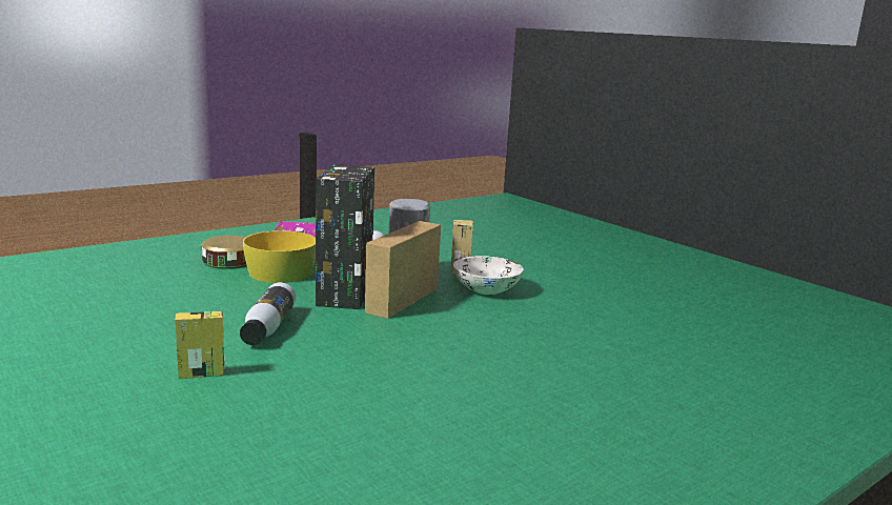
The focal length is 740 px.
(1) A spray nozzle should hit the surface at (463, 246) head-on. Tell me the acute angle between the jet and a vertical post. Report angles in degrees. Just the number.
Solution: 90
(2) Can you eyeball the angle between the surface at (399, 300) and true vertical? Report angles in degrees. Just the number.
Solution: 0
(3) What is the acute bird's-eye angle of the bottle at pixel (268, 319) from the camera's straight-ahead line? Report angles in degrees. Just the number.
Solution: 3
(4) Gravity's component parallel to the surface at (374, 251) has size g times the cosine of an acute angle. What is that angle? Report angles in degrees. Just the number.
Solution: 0
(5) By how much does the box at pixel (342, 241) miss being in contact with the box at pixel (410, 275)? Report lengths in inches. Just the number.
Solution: 0.5
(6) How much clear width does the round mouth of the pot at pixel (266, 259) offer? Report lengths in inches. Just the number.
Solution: 4.4
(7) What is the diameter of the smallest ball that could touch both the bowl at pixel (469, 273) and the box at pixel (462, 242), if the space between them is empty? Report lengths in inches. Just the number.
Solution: 0.6
